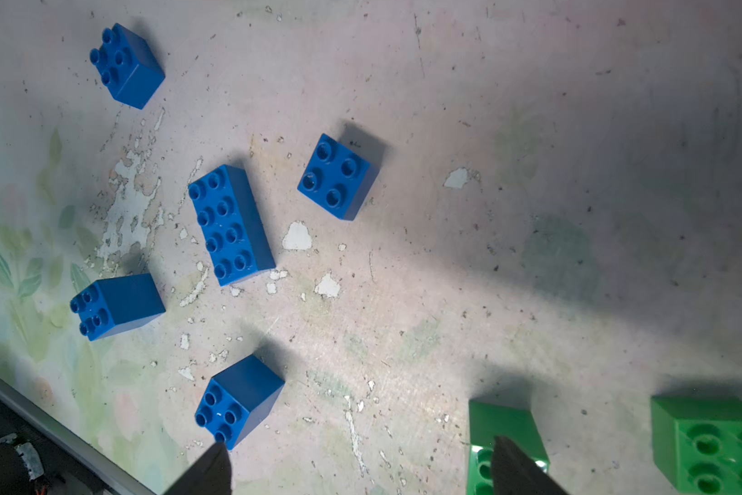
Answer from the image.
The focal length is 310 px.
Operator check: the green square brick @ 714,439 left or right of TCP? right
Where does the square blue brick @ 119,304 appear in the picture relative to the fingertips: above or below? above
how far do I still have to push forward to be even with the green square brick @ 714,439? 2.2 cm
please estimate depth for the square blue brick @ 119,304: 21.5 cm
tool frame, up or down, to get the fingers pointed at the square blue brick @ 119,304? down
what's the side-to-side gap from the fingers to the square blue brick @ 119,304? left by 16.5 cm
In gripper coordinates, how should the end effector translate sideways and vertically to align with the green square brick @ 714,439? right by 14.6 cm and down by 2.3 cm
